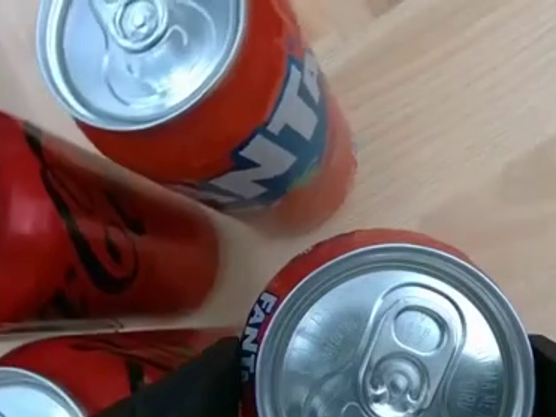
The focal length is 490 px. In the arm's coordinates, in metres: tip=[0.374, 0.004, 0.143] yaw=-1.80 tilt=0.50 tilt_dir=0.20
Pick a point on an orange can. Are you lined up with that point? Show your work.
Orange can: at (383, 380)
Going straight down, the gripper lands at: (388, 355)
Offset right in the picture ≈ 0.002 m
Offset up in the picture ≈ -0.003 m
Picture right, in the arm's axes = (cos(yaw), sin(yaw)) = (cos(-1.80), sin(-1.80)) = (-0.227, -0.974)
Picture up, in the arm's axes = (-sin(yaw), cos(yaw)) = (0.974, -0.227)
Move = offset right * picture right + offset up * picture up = 0.002 * (-0.227, -0.974) + (-0.003) * (0.974, -0.227) = (-0.003, -0.001) m
Goal = tip + move = (0.374, 0.004) + (-0.003, -0.001) = (0.371, 0.003) m
Length of the move = sqrt((-0.003)^2 + (-0.001)^2) = 0.003 m
Lined up (within 0.02 m)? 0.003 < 0.02, so yes
